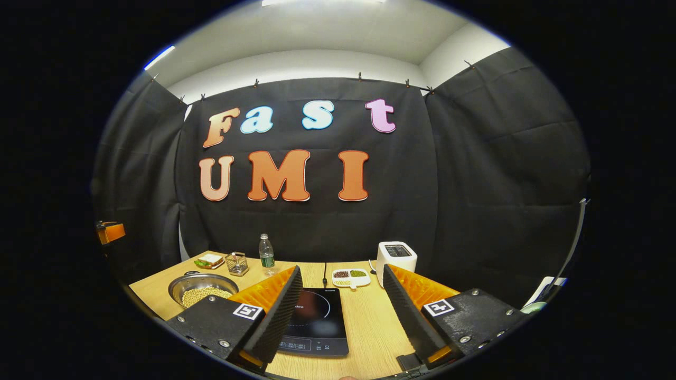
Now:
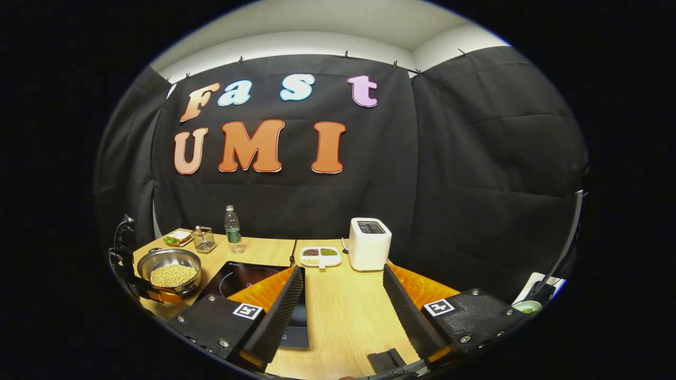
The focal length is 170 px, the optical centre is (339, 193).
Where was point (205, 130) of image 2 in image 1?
[231, 158]
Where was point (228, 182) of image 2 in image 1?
[258, 210]
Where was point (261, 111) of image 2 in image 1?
[285, 140]
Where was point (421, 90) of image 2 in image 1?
[435, 109]
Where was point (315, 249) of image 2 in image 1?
[344, 271]
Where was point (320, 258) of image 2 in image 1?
[351, 279]
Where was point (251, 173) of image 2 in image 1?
[280, 202]
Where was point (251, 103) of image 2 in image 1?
[274, 132]
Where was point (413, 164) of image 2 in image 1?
[433, 186]
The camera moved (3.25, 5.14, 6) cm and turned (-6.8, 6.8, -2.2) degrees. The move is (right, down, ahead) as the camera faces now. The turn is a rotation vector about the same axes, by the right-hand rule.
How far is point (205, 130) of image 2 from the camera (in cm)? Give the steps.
In image 1: (231, 158)
Lens distortion: too large to triangulate
Depth ≈ 69.6 cm
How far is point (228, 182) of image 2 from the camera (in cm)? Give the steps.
In image 1: (258, 210)
Lens distortion: too large to triangulate
Depth ≈ 79.4 cm
